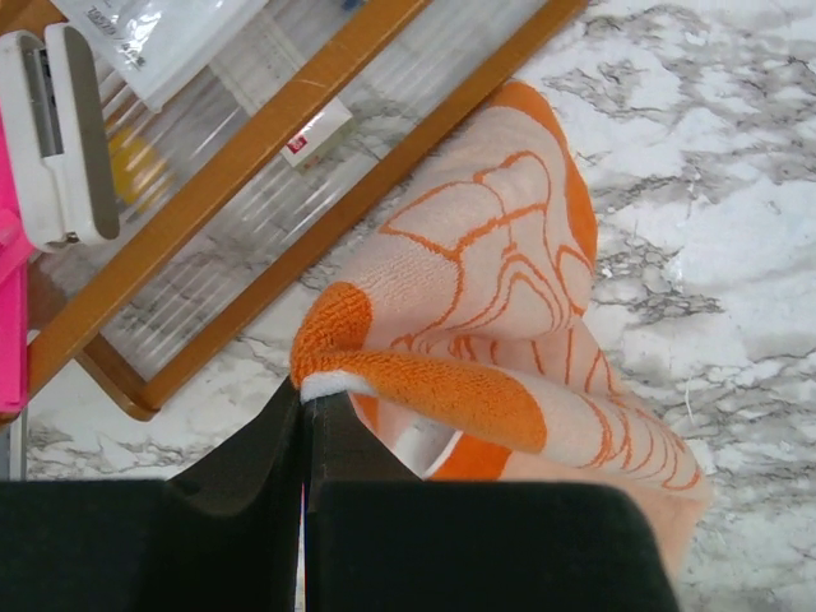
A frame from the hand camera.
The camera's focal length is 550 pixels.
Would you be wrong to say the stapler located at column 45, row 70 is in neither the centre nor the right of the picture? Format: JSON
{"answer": "no"}
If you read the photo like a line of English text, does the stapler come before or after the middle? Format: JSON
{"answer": "before"}
